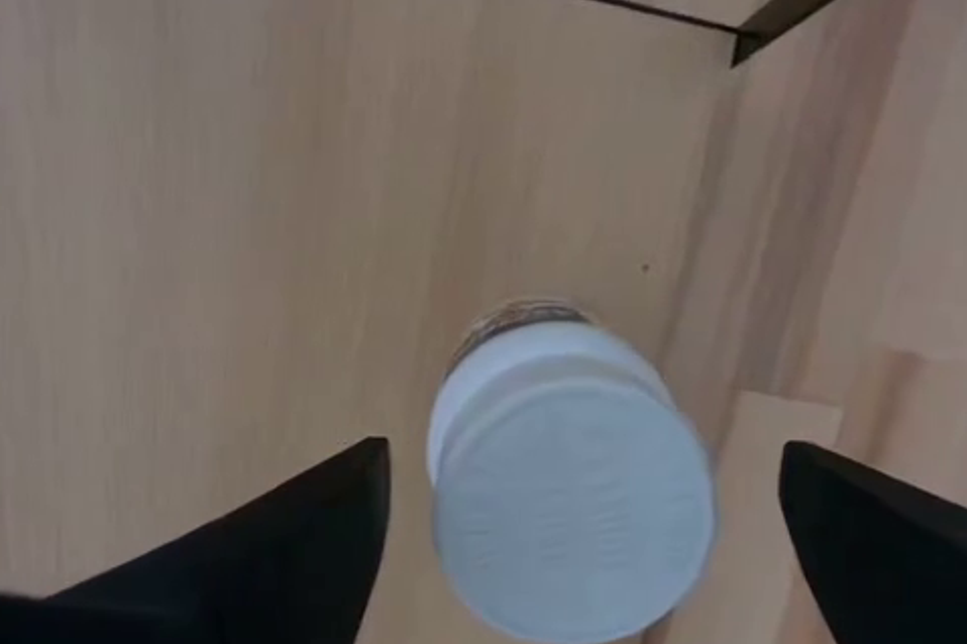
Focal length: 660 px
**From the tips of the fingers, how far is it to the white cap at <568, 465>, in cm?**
1.7 centimetres.

